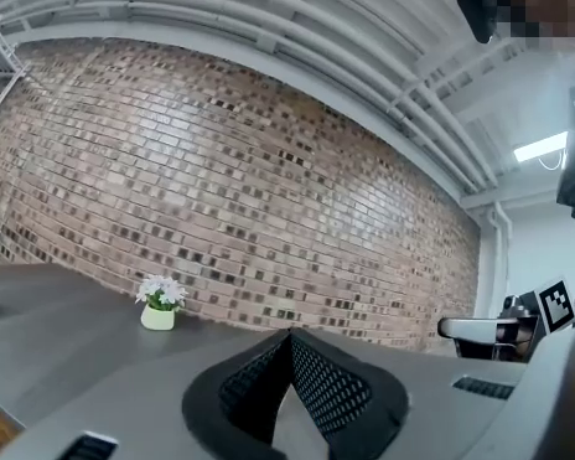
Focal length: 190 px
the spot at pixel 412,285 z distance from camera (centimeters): 137.7
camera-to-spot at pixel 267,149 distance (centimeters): 108.1
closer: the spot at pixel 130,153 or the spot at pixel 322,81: spot at pixel 130,153
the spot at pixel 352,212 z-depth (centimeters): 123.4
